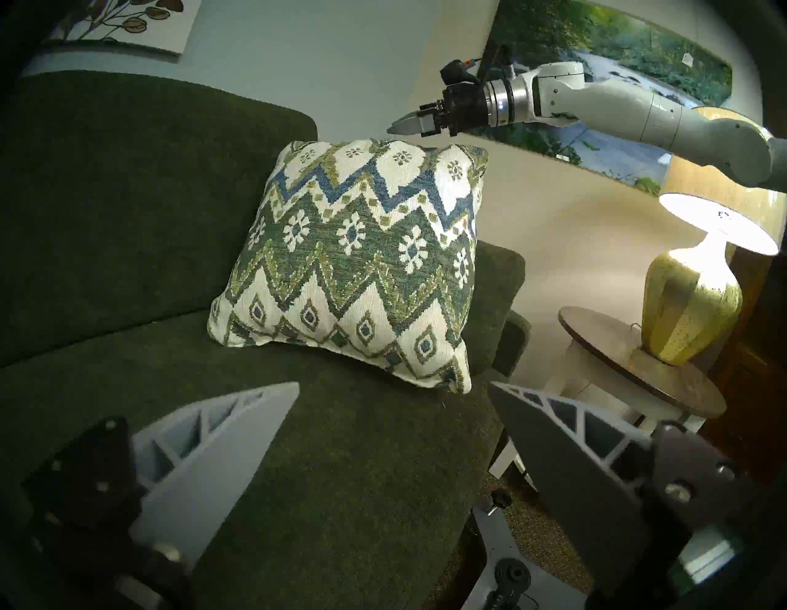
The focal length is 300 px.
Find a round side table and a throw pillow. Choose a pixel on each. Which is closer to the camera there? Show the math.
Round side table: at (618, 341), depth ≈ 85.2 cm
Throw pillow: at (362, 263), depth ≈ 39.7 cm
Compare the depths: 39.7 < 85.2
Answer: throw pillow
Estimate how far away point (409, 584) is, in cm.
24.7
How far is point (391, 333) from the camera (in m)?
0.394
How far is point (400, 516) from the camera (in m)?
0.303
